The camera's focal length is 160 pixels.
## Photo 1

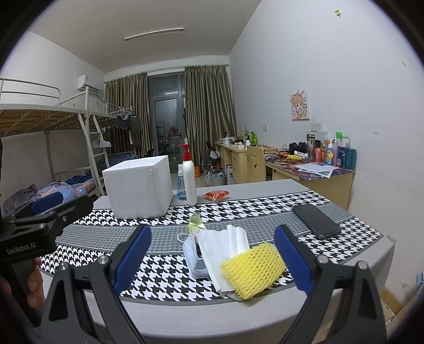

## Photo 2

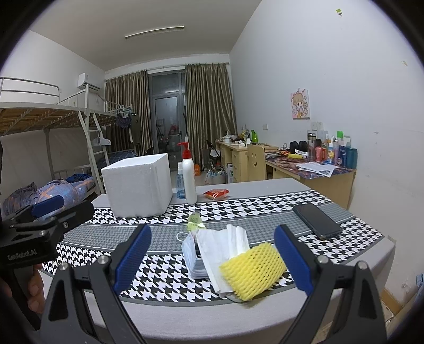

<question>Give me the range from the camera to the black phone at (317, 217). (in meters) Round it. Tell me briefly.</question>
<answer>It's 0.4m away.</answer>
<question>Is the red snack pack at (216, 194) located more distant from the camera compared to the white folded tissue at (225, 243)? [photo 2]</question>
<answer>Yes.</answer>
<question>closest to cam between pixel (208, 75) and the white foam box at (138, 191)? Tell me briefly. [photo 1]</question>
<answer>Going with the white foam box at (138, 191).</answer>
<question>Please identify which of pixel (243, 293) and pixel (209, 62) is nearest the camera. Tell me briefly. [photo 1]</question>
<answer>Should be pixel (243, 293).</answer>
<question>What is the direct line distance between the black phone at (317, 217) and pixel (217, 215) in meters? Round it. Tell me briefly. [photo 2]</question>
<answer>Around 0.3m, point to point.</answer>
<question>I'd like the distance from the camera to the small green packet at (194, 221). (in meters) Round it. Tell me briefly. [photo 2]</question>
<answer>I'd say 0.4m.</answer>
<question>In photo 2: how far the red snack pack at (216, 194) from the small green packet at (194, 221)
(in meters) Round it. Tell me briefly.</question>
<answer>Estimated: 0.2m.</answer>
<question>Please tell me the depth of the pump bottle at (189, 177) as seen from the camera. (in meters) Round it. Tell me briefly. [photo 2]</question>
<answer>I'd say 0.5m.</answer>
